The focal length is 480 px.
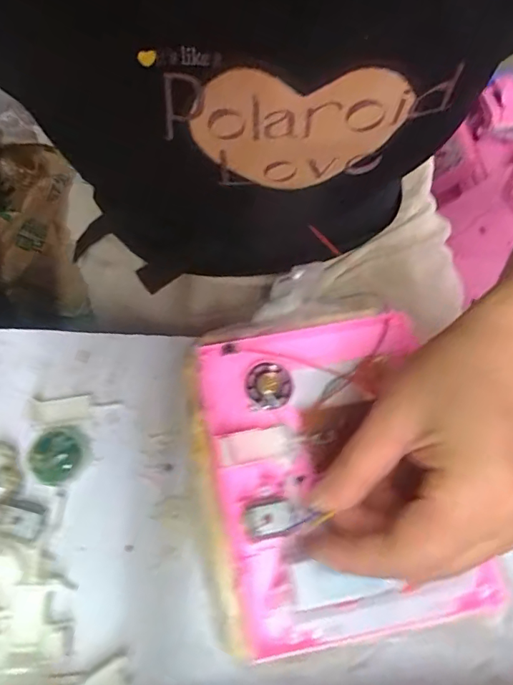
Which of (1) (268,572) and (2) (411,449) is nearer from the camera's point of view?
(2) (411,449)

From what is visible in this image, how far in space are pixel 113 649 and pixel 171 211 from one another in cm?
28.9

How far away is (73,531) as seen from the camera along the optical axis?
0.289m

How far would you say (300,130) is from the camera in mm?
229

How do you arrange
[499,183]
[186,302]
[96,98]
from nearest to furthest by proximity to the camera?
[186,302] → [96,98] → [499,183]

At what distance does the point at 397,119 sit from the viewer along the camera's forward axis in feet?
0.748

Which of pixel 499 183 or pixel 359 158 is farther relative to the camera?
pixel 499 183

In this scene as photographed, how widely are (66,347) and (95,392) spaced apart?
1.55 inches

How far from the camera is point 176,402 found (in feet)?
1.049

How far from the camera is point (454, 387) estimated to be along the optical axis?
211 mm

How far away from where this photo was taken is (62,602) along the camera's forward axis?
277 mm

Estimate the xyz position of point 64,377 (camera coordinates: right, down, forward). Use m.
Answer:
(-0.130, 0.023, 0.316)

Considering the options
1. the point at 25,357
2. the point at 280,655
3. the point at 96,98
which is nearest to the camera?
the point at 280,655

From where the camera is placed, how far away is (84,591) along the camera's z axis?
280 mm

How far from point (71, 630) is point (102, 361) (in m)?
0.156

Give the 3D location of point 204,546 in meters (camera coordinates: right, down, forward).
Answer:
(-0.029, 0.109, 0.265)

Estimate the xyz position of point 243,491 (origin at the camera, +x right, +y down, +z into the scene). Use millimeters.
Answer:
(-8, 84, 278)

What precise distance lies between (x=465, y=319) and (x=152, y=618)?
232mm

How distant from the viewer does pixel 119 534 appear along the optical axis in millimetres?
292

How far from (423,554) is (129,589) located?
0.576 feet

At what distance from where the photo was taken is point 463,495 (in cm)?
18.9

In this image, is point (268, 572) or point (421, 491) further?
point (268, 572)

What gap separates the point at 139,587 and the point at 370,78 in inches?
11.47
